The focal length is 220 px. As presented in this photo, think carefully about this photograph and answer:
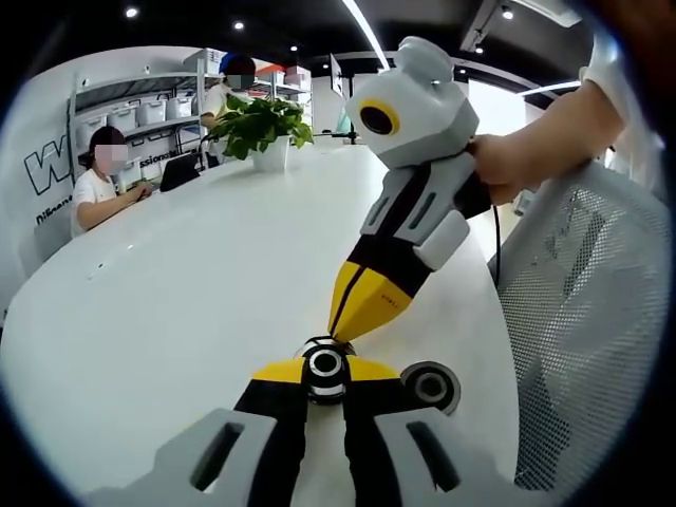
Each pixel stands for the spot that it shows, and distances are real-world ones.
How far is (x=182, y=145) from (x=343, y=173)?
2.73 m

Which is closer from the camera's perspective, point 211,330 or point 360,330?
point 360,330

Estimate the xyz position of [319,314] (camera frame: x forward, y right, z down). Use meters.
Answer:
(0.184, -0.012, 0.047)

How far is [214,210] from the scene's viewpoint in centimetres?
41.5

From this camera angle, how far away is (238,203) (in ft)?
1.46

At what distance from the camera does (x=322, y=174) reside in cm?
64.2

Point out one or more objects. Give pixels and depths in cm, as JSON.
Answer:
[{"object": "potted plant", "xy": [259, 120], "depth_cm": 61.2}]

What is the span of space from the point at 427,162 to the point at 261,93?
14.221 ft

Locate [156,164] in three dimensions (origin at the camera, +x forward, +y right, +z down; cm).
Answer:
(167.8, -189.5, -100.3)

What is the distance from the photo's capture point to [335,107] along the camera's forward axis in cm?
467.3

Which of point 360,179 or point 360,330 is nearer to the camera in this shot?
point 360,330

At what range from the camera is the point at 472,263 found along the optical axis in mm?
240

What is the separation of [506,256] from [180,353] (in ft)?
1.17

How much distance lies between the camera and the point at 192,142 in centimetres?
223.3

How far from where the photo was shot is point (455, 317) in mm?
172

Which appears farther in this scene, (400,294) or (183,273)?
(183,273)

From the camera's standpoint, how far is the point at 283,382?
8.5 cm

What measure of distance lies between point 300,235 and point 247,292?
126mm
